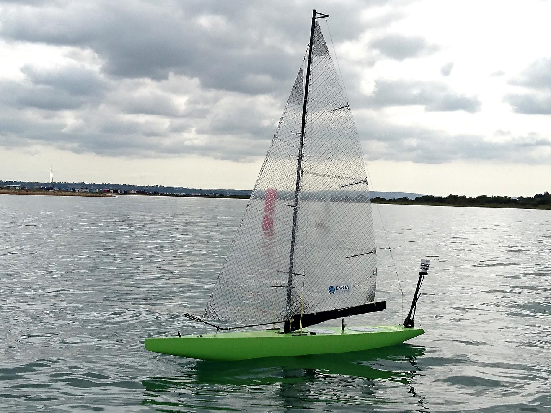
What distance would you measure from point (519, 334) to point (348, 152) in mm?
9700

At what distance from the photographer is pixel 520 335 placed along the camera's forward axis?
18525mm

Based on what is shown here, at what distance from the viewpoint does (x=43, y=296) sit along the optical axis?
22.2 meters

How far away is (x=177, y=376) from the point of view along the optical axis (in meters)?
13.2

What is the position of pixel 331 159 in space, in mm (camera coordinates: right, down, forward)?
(1559, -1311, 14866)

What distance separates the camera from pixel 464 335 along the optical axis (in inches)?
724

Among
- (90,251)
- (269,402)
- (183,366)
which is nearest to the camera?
(269,402)

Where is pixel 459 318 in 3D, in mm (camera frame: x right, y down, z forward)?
(7267, 4436, 20900)

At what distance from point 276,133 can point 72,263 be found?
22.4m

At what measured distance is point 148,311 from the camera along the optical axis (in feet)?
66.4

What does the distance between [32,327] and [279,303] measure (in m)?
8.39

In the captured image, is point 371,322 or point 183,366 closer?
point 183,366

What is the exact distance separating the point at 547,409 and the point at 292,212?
25.5 feet

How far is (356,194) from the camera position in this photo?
14998 mm

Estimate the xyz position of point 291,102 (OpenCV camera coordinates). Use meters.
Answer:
(0.44, -2.84, 14.53)

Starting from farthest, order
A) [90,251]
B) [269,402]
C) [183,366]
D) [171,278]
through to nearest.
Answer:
1. [90,251]
2. [171,278]
3. [183,366]
4. [269,402]

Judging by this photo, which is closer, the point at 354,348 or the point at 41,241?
the point at 354,348

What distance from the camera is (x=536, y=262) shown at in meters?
41.4

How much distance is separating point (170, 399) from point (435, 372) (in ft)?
23.2

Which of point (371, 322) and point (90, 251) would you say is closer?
point (371, 322)

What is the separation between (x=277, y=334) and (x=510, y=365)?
22.3 ft

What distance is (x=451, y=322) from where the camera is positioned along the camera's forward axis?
20178mm

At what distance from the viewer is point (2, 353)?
47.6 ft
